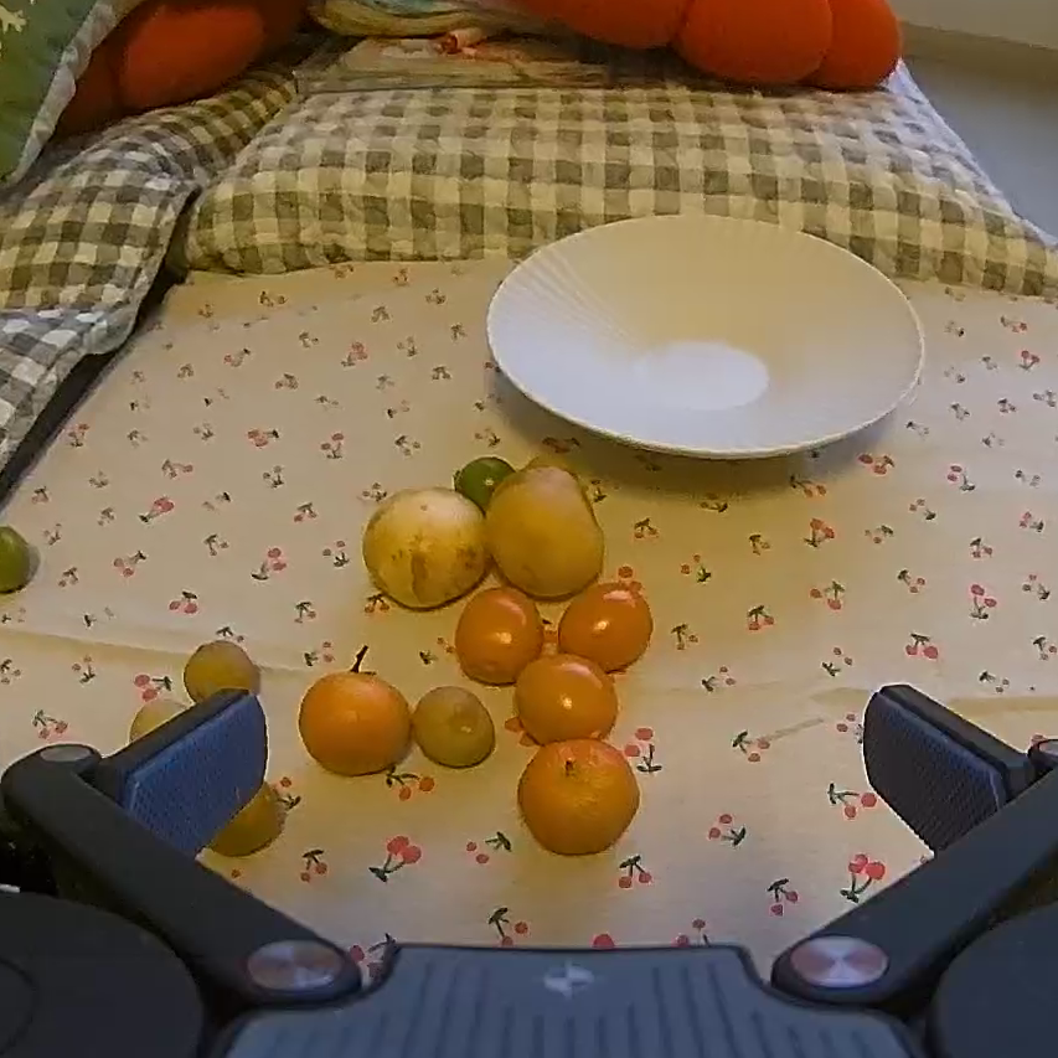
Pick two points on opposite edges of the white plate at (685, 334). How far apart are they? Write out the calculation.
Physical size ≈ 21.2 cm
Edges: (488, 337), (922, 337)
Size in pixels = 922 - 488 = 434 px
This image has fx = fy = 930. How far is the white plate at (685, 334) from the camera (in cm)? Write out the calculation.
Distance = focal length * physical size / size in pixels = 930 * 21.2 / 434 = 45.4 cm
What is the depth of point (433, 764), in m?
0.312
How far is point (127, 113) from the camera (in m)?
0.667
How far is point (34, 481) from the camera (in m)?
0.432
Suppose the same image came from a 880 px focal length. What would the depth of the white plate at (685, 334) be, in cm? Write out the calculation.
Distance = focal length * physical size / size in pixels = 880 * 21.2 / 434 = 43.0 cm
